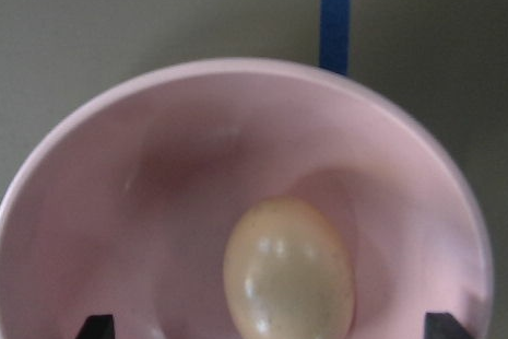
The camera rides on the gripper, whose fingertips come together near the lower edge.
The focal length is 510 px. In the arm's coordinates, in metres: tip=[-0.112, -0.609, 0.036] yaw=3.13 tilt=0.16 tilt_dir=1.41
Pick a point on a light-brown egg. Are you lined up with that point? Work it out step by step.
Light-brown egg: pixel (291, 282)
Going straight down, the gripper lands at: (265, 325)
Offset right in the image ≈ 0.008 m
Offset up in the image ≈ 0.014 m
Image right, in the arm's axes = (cos(yaw), sin(yaw)) = (cos(3.13), sin(3.13)) = (-1.000, 0.012)
Image up, in the arm's axes = (-sin(yaw), cos(yaw)) = (-0.012, -1.000)
Move = offset right × image right + offset up × image up = 0.008 × (-1.000, 0.012) + 0.014 × (-0.012, -1.000) = (-0.008, -0.014) m
Goal = tip + move = (-0.112, -0.609) + (-0.008, -0.014) = (-0.120, -0.623) m
Length of the move = √((-0.008)² + (-0.014)²) = 0.016 m
Lined up (within 0.02 m)? 0.016 < 0.02, so yes
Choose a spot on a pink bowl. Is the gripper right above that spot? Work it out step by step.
Pink bowl: pixel (94, 152)
Going straight down, the gripper lands at: (265, 325)
Offset right in the image ≈ -0.050 m
Offset up in the image ≈ 0.058 m
Image right, in the arm's axes = (cos(yaw), sin(yaw)) = (cos(3.13), sin(3.13)) = (-1.000, 0.012)
Image up, in the arm's axes = (-sin(yaw), cos(yaw)) = (-0.012, -1.000)
Move = offset right × image right + offset up × image up = -0.050 × (-1.000, 0.012) + 0.058 × (-0.012, -1.000) = (0.049, -0.059) m
Goal = tip + move = (-0.112, -0.609) + (0.049, -0.059) = (-0.063, -0.668) m
Length of the move = √(0.049² + (-0.059)²) = 0.077 m
Lined up (within 0.02 m)? 0.077 ≥ 0.02, so no
